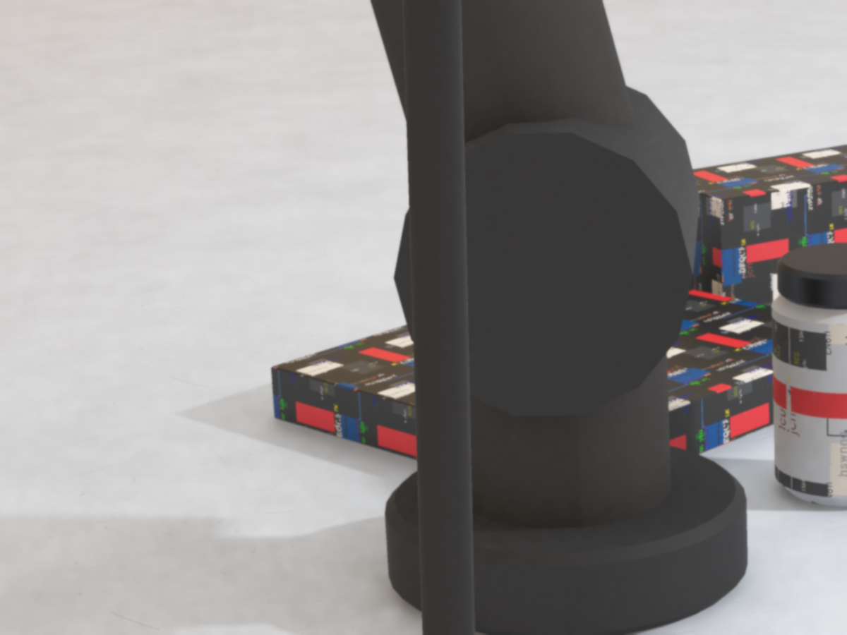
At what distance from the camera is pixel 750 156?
70.33 inches

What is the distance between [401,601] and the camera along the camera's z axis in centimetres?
106.4

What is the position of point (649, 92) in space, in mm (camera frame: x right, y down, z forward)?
(168, -167, 2008)

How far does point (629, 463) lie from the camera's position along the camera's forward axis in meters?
1.034

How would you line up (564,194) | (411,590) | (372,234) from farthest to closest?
(372,234) > (411,590) > (564,194)

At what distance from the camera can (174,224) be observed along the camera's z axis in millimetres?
1688

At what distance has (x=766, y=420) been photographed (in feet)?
4.078

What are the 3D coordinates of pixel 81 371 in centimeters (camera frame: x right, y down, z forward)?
(-17.6, 2.8, 139.1)

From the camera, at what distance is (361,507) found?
1171mm

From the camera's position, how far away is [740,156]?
1786 mm

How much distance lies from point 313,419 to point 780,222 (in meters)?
0.274

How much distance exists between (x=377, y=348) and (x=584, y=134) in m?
0.350

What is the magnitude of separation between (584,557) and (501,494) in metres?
0.049

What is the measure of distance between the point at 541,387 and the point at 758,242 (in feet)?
1.320

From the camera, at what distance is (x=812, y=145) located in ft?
5.929

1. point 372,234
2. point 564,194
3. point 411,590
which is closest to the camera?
point 564,194

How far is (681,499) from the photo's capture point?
1.057 metres

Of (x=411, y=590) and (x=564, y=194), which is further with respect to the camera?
(x=411, y=590)

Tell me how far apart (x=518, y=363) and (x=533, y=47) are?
0.116 meters

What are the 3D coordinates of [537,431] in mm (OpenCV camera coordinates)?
(43, 43, 1024)

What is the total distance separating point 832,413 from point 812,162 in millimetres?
332
